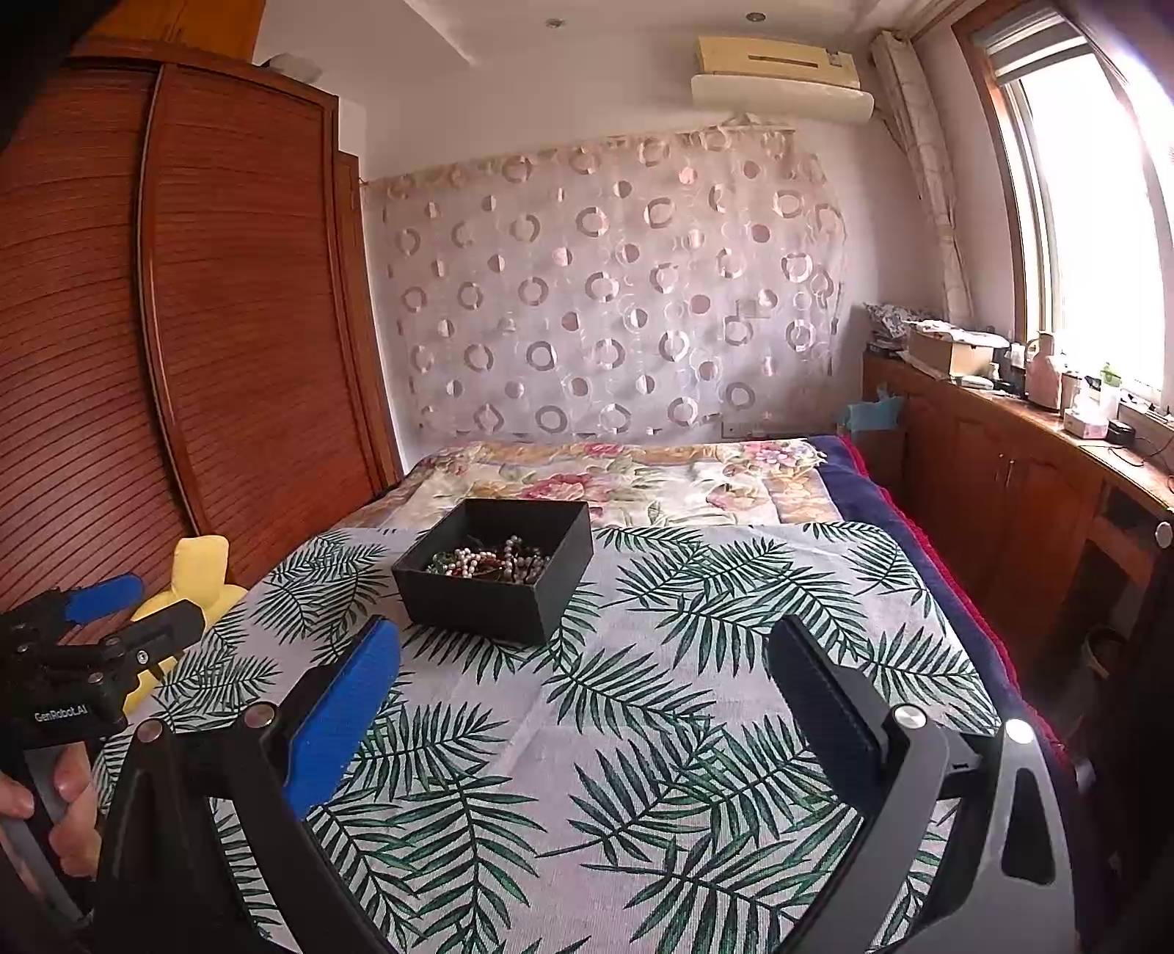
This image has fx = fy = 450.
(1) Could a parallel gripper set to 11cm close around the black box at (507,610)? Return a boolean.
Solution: false
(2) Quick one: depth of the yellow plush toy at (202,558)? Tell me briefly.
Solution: It's 52.7cm away.
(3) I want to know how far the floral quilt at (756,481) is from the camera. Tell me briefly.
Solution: Its depth is about 121.5cm.
